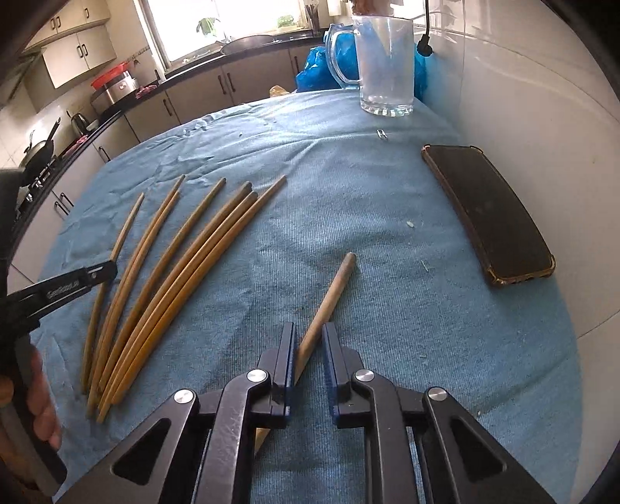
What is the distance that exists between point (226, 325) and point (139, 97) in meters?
1.611

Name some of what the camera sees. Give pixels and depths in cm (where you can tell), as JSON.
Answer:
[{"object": "clear glass mug", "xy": [384, 66]}, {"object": "dark phone", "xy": [488, 209], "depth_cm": 14.9}, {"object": "lone chopstick", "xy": [329, 299], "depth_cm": 13.7}]

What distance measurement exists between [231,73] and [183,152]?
1080 millimetres

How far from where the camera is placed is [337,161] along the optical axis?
0.213m

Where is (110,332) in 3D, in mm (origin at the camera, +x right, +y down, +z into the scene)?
(-167, 54, 147)

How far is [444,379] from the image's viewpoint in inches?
4.11

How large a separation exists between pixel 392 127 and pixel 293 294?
24.2cm

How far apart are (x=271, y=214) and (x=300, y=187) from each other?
38 millimetres

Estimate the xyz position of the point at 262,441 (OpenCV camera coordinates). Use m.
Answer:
(-0.023, 0.093, 0.102)

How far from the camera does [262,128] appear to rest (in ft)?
0.923

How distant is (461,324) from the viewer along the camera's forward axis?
0.119 meters

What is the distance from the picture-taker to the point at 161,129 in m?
1.110

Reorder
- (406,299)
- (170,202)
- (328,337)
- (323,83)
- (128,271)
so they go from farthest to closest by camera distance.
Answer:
(323,83)
(170,202)
(128,271)
(406,299)
(328,337)

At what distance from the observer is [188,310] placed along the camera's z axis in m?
0.151

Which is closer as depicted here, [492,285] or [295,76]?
[492,285]

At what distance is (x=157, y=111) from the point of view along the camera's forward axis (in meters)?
0.999

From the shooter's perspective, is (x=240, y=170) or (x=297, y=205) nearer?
(x=297, y=205)

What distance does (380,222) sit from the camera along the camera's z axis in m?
0.167
